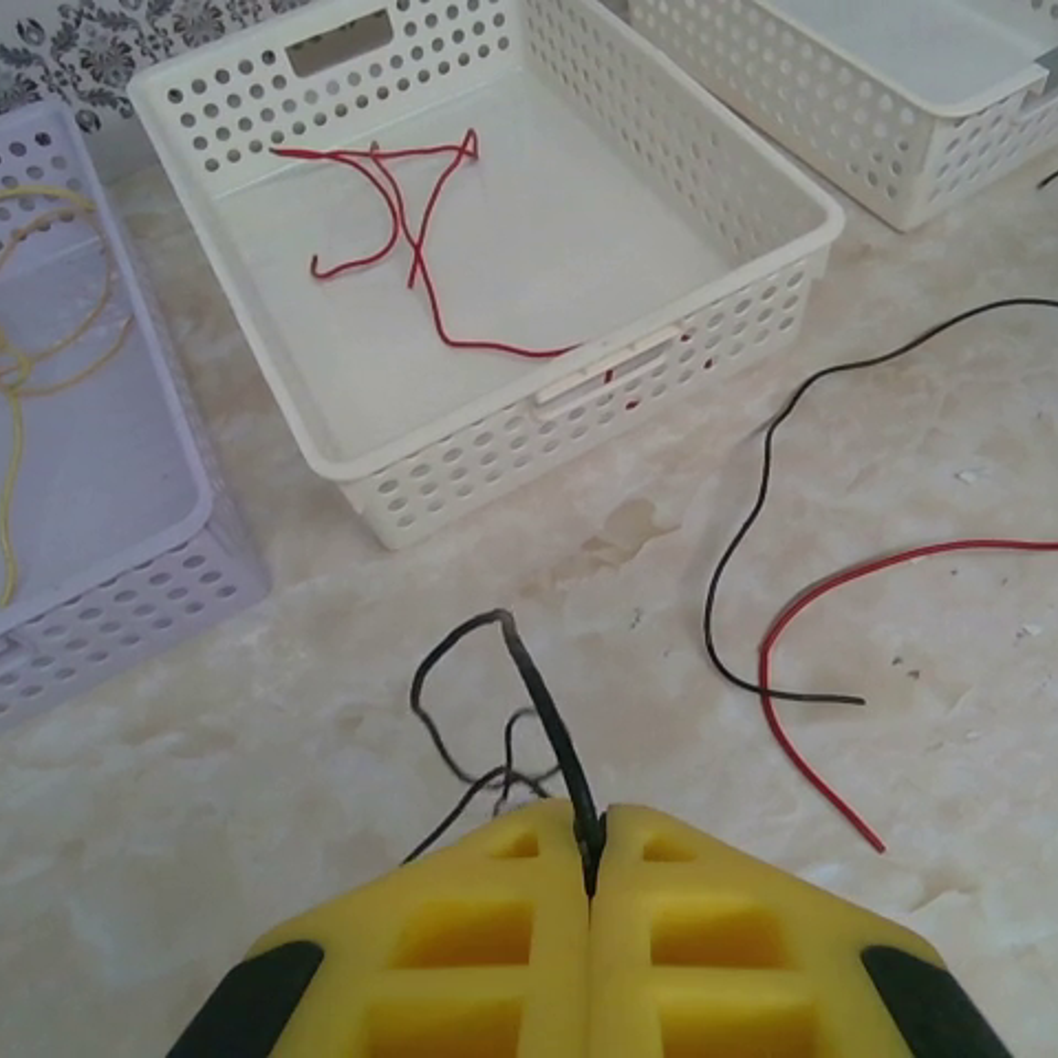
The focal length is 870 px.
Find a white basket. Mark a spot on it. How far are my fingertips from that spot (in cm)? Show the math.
Where the fingertips would meet: pixel (592, 852), depth ≈ 9.4 cm
White basket: pixel (627, 221), depth ≈ 50.3 cm
Forward = object depth - fingertip depth = 50.3 - 9.4 = 40.9 cm
Right of the fingertips ≈ 2.4 cm
Down from the fingertips ≈ -21.7 cm
Straight-line distance = √(forward² + right² + down²) = √(40.9² + 2.4² + (-21.7)²) = 46.4 cm
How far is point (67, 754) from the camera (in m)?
0.373
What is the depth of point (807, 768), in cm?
33.9
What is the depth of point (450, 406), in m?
0.446
